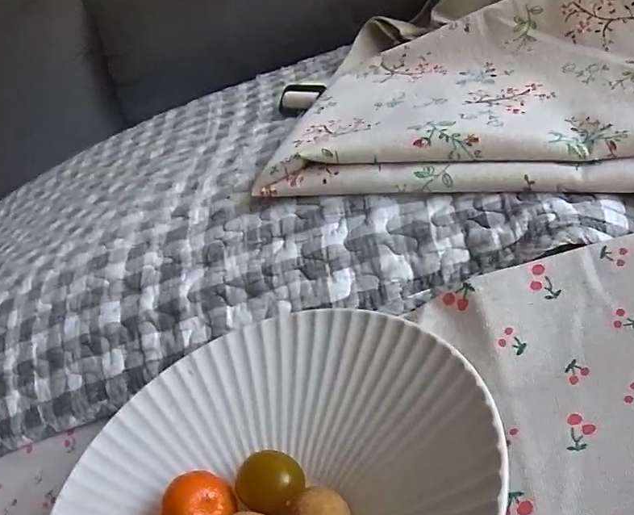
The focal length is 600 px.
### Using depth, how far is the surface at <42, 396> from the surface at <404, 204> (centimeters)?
Looks like 26.6 cm.

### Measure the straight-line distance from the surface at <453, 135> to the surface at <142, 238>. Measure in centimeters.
22.8 cm or so.

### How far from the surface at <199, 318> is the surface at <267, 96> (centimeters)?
About 38.6 cm apart.

